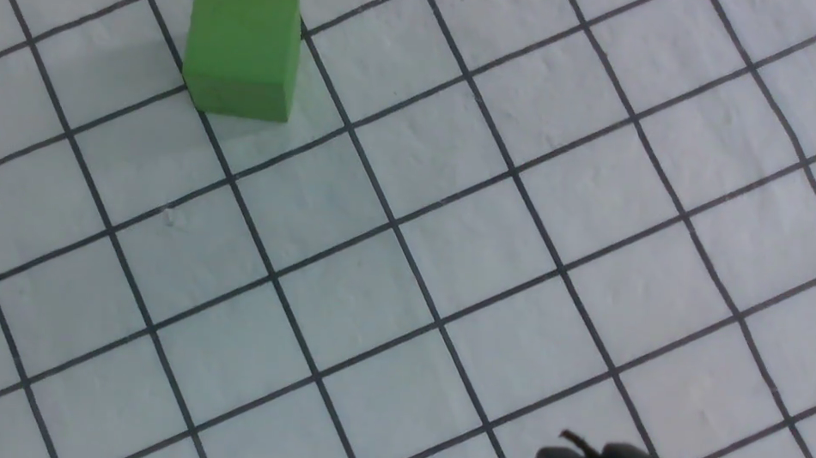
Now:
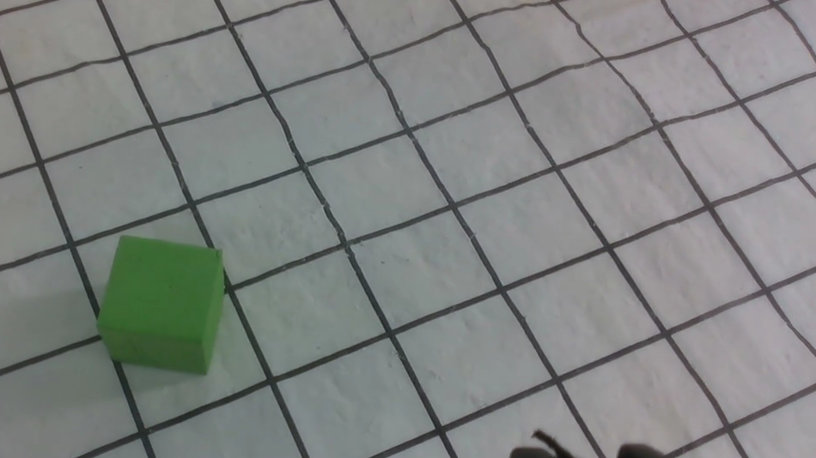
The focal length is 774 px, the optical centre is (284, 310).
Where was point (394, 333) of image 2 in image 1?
[471, 75]
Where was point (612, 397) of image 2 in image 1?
[692, 134]
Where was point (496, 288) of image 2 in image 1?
[578, 24]
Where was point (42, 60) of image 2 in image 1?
out of view
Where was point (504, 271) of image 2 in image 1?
[588, 7]
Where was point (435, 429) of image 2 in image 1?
[508, 170]
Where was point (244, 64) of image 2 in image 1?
out of view
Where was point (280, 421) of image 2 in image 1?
[358, 165]
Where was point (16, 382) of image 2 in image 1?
[110, 132]
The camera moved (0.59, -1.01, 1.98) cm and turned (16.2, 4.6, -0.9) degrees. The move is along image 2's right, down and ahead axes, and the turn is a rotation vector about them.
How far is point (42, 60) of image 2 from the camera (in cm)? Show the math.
Same point in image 1: out of view, so can't triangulate
Depth by eye: about 33.4 cm
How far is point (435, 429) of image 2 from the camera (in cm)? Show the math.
Same point in image 1: (508, 170)
Lens distortion: small
With the camera's turn undone = (508, 170) rotated by (-16.2, -4.6, 0.9) degrees = (440, 394)
Parallax in y = 394 - 429 = -35 px
Pixels from centre = 394 - 310 = 84 px
Depth = (focal length * move down - pixels from centre * move ahead) / parallax = (774 * (-1.01) - 84 * 1.98) / (-35) = (-781.74 - 166.32) / (-35) = -948.06 / (-35) = 27.1 cm
